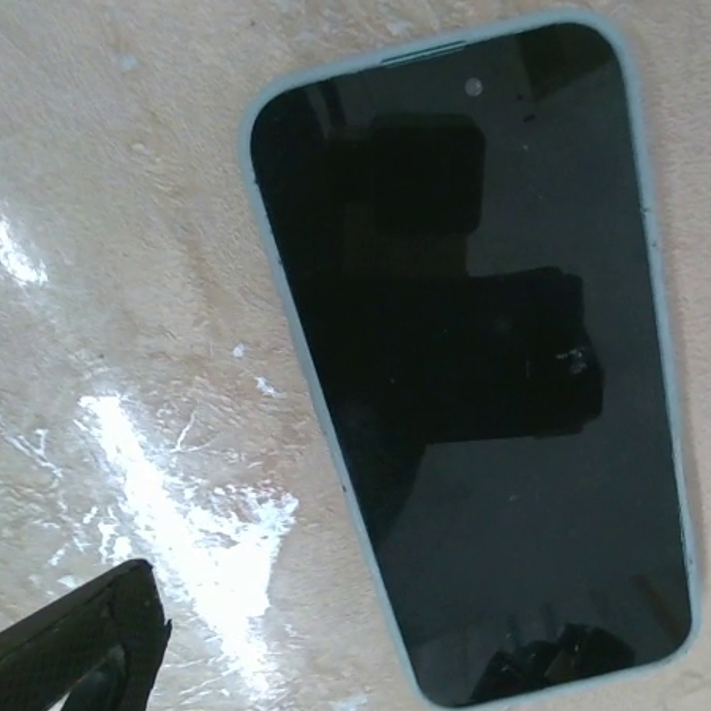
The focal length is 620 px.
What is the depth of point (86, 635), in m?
0.077
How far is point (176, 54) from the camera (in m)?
0.115
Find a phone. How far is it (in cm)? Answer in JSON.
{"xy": [452, 185], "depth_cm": 12.1}
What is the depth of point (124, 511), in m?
0.142
